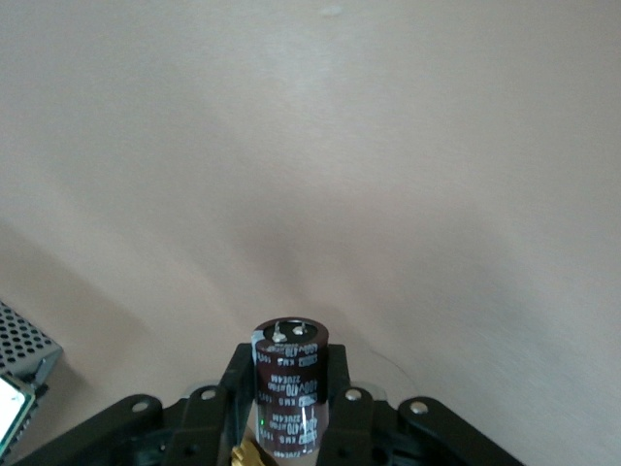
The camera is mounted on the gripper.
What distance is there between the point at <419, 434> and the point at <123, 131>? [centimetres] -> 20.3
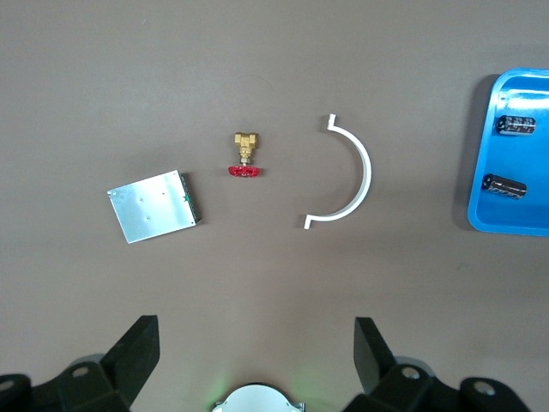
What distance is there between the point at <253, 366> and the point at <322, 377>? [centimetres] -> 14.2
